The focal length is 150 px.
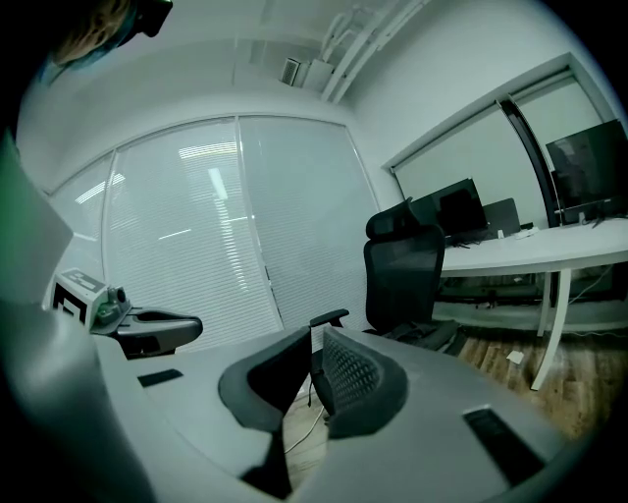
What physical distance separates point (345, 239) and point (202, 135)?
154.1 cm

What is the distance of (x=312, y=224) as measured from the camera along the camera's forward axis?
3.773 ft

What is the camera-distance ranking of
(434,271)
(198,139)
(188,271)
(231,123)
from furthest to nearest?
(231,123), (198,139), (188,271), (434,271)

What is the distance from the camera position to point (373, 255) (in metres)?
0.90

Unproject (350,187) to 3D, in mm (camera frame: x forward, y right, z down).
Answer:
(1364, 345, -637)

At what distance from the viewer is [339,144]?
1.40 metres

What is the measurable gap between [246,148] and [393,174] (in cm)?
167.4

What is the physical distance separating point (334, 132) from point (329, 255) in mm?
1415

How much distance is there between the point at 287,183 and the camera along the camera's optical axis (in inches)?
43.88

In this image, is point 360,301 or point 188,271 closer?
point 188,271

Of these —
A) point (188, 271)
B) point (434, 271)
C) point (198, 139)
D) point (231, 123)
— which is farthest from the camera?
point (231, 123)

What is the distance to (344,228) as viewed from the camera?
4.147 ft

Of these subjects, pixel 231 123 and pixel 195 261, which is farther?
pixel 231 123

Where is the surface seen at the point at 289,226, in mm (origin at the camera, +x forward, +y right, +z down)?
(1078, -187, -192)

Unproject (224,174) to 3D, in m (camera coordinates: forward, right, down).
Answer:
(0.933, -0.677, -0.581)

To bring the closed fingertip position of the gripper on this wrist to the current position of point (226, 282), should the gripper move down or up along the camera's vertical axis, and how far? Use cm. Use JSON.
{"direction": "down", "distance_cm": 13.8}

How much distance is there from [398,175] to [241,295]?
2044mm

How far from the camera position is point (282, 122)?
3.862 ft

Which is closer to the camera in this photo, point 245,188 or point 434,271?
point 434,271

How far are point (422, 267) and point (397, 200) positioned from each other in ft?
4.42

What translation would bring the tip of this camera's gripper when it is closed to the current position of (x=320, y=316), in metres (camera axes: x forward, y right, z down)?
(0.773, 0.038, 0.345)

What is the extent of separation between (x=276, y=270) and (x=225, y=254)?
0.35 metres

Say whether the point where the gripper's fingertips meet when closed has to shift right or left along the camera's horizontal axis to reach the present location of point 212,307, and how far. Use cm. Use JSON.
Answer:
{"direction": "left", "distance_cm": 64.6}

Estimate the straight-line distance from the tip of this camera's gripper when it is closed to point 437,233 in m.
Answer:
0.65

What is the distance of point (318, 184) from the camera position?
4.020 ft

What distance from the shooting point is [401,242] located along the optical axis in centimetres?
69.4

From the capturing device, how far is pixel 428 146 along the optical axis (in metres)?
1.13
